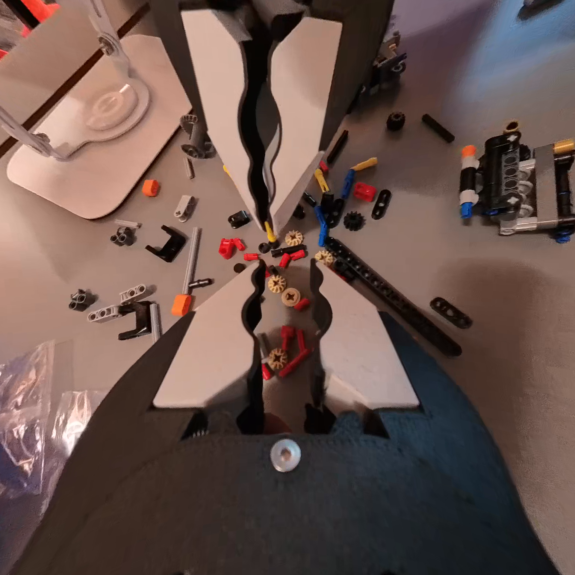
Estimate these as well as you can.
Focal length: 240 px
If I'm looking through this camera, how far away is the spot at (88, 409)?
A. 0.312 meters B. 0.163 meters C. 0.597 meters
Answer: B
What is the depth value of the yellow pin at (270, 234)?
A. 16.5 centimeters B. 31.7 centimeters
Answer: A
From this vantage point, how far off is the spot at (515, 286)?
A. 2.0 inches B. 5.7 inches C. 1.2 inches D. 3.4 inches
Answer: B
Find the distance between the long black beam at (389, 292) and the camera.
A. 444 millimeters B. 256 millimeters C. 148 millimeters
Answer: C
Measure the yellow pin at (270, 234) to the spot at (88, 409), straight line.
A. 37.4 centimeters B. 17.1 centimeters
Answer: B
